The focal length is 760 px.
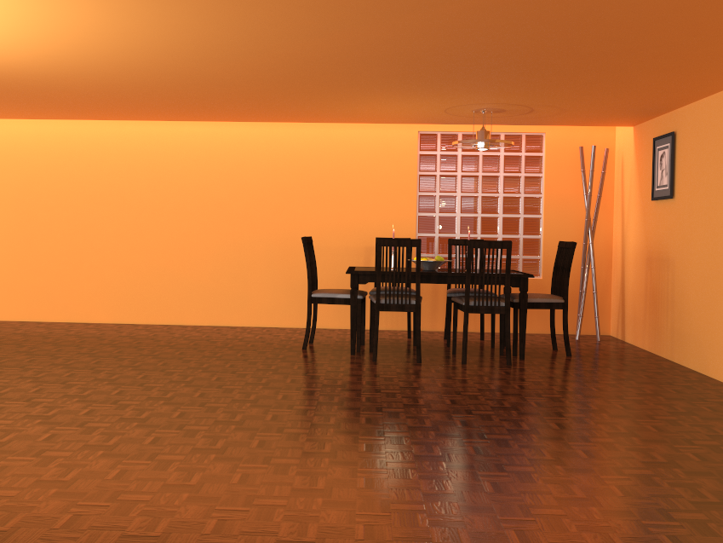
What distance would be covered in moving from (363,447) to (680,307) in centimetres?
305

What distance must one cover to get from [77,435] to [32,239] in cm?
405

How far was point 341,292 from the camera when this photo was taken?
5312mm

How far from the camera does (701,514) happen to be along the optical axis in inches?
92.1

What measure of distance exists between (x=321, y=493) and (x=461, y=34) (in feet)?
6.74

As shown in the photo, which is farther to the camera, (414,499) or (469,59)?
(469,59)

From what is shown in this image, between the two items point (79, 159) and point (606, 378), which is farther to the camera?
point (79, 159)

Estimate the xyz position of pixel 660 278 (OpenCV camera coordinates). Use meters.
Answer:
(2.13, 0.05, 5.46)

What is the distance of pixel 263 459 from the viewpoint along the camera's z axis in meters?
2.75

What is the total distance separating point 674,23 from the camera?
10.2 ft

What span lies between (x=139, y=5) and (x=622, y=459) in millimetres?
2556

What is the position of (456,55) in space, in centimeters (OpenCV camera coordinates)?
(47, -107, 372)

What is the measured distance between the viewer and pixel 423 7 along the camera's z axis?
2.93 meters

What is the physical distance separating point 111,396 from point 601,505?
2376 mm

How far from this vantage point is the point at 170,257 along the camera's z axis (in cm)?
654

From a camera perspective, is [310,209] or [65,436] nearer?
[65,436]

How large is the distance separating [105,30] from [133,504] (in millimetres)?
2106

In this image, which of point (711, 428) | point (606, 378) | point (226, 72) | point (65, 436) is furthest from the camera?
point (606, 378)

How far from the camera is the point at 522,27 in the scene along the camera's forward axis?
321 centimetres

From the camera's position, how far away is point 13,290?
656 cm

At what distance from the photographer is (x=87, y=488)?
2.40 m

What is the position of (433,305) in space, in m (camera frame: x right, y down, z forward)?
(0.61, 0.29, 6.54)

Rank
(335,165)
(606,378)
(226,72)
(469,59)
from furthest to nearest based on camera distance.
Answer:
(335,165) → (606,378) → (226,72) → (469,59)
